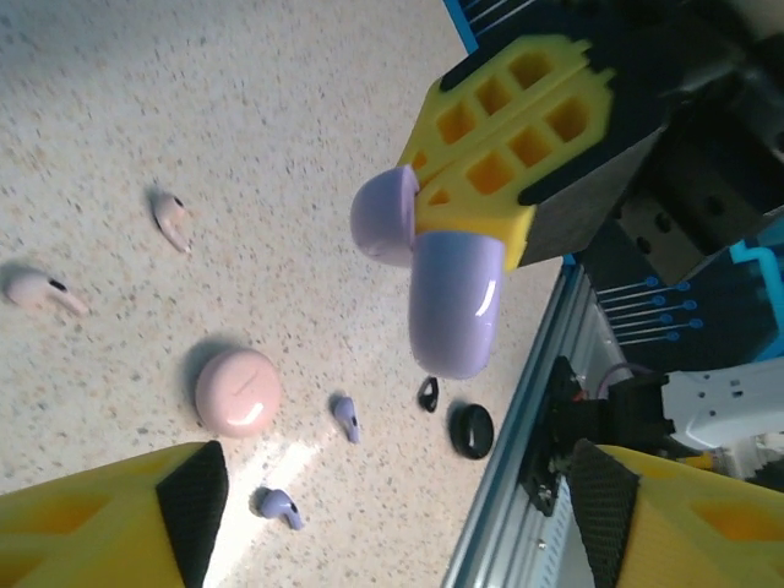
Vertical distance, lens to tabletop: 25.4 cm.
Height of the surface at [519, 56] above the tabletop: 21.1 cm.
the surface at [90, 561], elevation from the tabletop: 18.4 cm.
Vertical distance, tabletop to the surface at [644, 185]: 22.5 cm.
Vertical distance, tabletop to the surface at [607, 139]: 22.8 cm.
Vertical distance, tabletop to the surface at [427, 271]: 19.4 cm.
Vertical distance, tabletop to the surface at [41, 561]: 18.0 cm.
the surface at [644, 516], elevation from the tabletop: 23.2 cm.
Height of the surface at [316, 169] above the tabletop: 0.0 cm.
